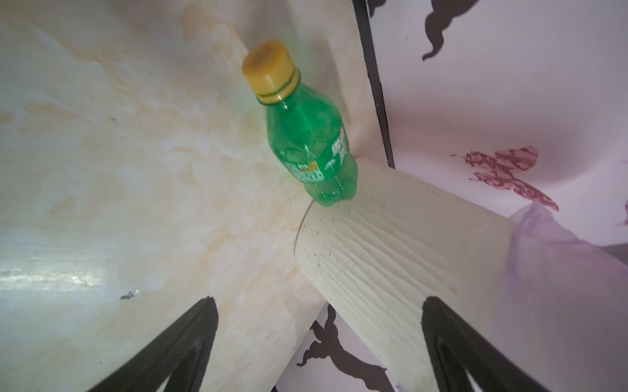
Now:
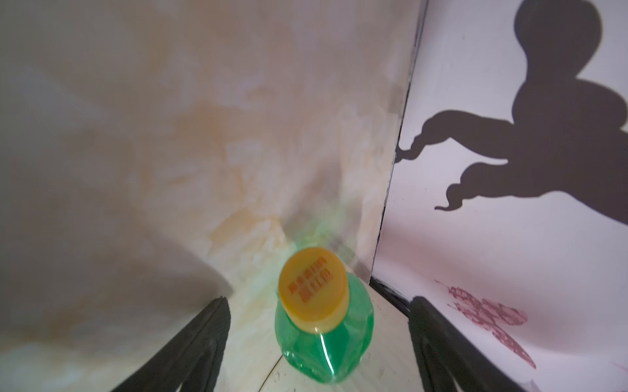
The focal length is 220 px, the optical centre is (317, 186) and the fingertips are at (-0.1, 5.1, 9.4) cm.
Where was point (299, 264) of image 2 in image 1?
[252, 51]
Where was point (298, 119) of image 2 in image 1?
out of view
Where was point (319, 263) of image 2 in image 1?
[266, 46]
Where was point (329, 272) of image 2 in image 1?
[272, 48]
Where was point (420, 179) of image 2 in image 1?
[399, 28]
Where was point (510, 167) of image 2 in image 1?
out of view
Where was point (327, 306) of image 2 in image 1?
[270, 62]
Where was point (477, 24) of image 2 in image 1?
out of view
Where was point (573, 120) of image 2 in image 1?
out of view
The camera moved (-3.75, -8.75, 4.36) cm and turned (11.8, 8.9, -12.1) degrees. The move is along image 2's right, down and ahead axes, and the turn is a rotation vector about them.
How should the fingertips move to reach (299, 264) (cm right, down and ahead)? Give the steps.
In image 1: (252, 51)
Lens distortion: small, but non-square pixels can throw off triangulation
Depth by eye ~ 9.4 cm
Right of the camera ~ -0.8 cm
Down from the camera ~ 3.1 cm
From the fingertips = (right, down, depth) - fingertips = (-0.8, 3.1, 9.4) - (-0.1, 5.1, 9.4) = (-0.7, -2.0, 0.0) cm
Between the fingers? maybe
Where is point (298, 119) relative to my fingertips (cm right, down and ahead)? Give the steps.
In image 1: out of view, so can't triangulate
Depth by eye ~ 7.8 cm
Right of the camera ~ -0.7 cm
Down from the camera ~ -2.2 cm
From the fingertips = (right, down, depth) - fingertips = (-0.7, -2.2, 7.8) - (-0.1, 5.1, 9.4) = (-0.6, -7.3, -1.6) cm
Between the fingers? no
